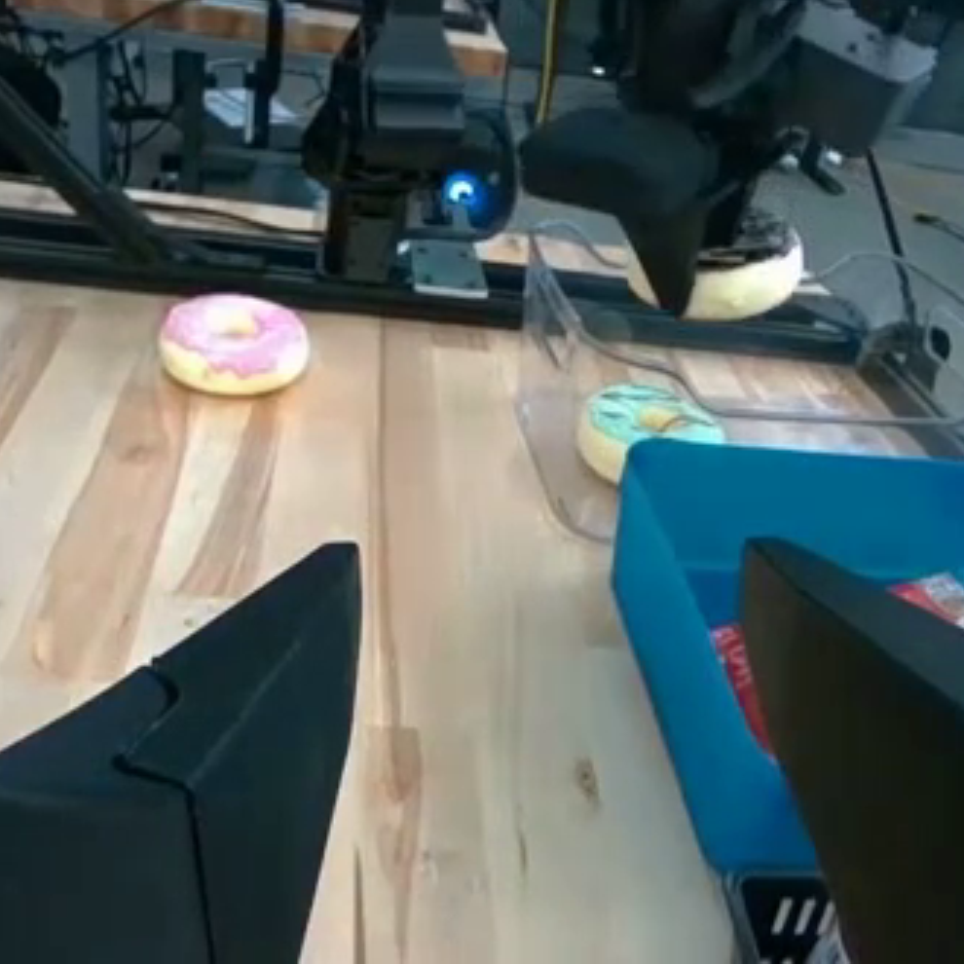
### To pass between the mint-iced donut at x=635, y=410 and the pink doughnut without going around either, which side of the pink doughnut should the fingers skim past, right or left?
a: right
b: left
a

### Is it true that the mint-iced donut is anywhere but the left half of the image?
a: no
b: yes
b

